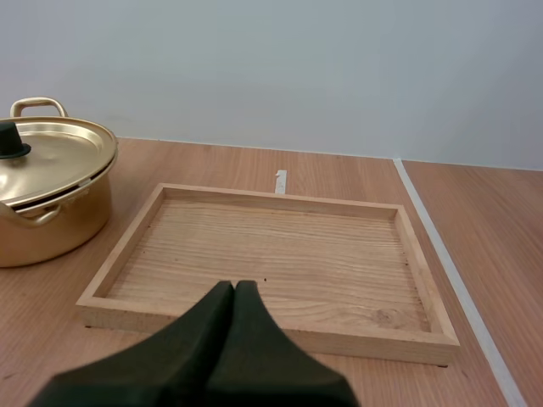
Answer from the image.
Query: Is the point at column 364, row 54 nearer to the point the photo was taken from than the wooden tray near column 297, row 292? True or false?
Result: false
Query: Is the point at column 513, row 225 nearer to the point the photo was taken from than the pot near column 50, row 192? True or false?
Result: false
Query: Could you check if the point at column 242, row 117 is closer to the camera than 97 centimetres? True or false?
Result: true
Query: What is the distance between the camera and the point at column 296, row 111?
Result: approximately 44.8 centimetres
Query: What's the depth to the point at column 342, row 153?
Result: approximately 48.0 centimetres
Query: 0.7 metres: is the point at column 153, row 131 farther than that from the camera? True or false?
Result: false
